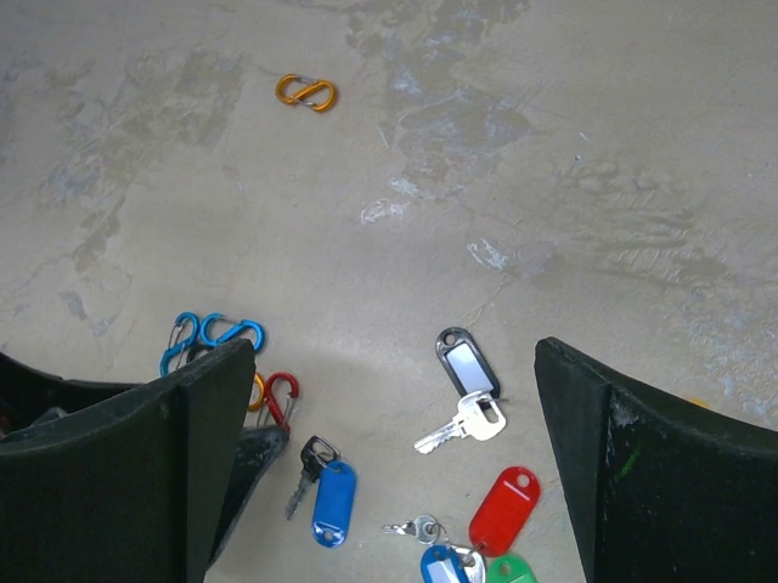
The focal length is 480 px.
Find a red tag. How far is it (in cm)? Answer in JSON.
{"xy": [505, 511], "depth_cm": 24.1}
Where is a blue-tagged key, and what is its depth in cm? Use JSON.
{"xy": [330, 498], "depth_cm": 27.4}
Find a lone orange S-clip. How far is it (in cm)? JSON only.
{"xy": [305, 92], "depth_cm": 33.9}
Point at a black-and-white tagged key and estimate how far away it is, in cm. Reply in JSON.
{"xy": [464, 366], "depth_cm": 26.3}
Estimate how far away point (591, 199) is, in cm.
25.7
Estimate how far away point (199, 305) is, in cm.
34.1
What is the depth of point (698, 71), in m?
0.249
